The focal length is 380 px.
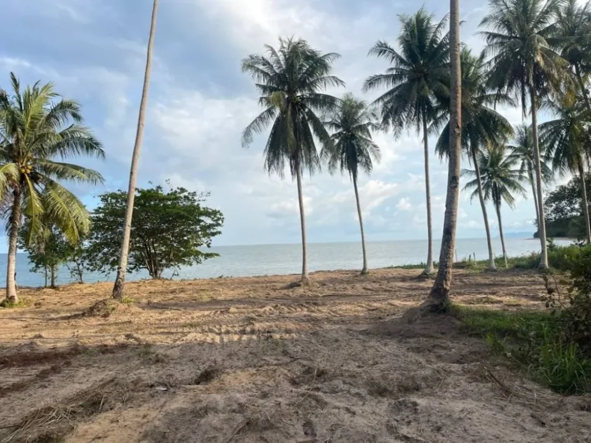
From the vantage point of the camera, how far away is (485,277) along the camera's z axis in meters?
16.0

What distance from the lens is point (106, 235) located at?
20.5 m

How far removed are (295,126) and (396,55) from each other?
243 inches

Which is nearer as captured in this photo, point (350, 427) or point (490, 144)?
point (350, 427)

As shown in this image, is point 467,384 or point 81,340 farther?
point 81,340

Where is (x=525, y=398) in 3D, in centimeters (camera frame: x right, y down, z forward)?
(218, 168, 360)

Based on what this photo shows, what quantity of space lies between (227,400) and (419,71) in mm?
17818

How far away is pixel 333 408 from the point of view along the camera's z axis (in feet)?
11.4

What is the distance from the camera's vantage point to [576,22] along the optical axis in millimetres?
17250

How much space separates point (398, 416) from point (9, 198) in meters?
14.2

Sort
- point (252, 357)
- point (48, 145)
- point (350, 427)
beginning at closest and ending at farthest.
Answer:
point (350, 427)
point (252, 357)
point (48, 145)

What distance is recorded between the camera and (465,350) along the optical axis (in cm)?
530

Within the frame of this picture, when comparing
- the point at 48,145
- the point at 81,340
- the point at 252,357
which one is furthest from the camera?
the point at 48,145

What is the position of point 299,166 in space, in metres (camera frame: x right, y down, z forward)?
(0.17, -2.46, 17.00)

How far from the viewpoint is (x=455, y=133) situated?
8.04m

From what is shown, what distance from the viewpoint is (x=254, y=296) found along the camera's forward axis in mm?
13047

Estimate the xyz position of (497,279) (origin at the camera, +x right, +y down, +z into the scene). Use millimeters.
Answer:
(7992, 2292, 15023)

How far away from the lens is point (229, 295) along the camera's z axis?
13.3 metres

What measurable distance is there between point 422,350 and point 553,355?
1650mm

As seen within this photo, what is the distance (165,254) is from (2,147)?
34.5 feet

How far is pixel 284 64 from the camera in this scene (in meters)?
16.5

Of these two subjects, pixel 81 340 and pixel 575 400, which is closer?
pixel 575 400

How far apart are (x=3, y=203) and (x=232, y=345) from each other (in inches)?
433
